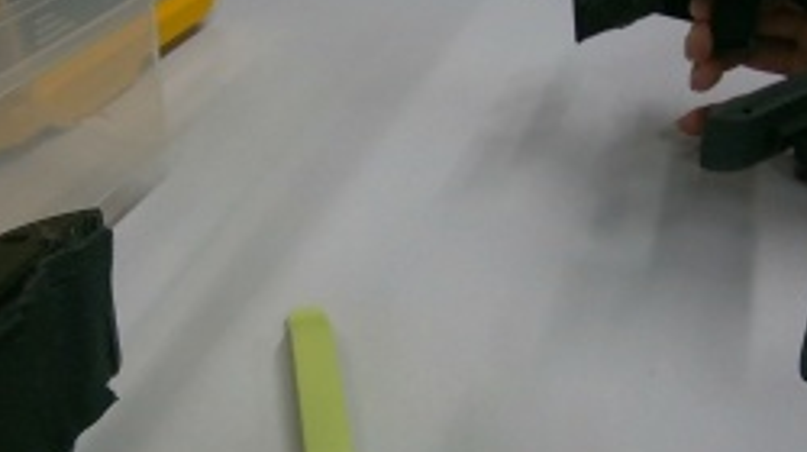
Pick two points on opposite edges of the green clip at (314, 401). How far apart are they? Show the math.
Actual size: about 1.6 cm
Endpoints: (293, 404), (348, 397)
Size in the image = sqrt((348 - 293)^2 + (404 - 397)^2) = 55 px
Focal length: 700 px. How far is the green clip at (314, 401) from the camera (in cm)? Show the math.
Distance = focal length * actual size / size in the image = 700 * 1.6 / 55 = 20.4 cm
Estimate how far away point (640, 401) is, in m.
0.228
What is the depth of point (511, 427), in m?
0.216
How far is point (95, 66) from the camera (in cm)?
21.2
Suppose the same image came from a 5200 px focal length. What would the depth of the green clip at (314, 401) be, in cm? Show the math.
Distance = focal length * actual size / size in the image = 5200 * 1.6 / 55 = 151.3 cm
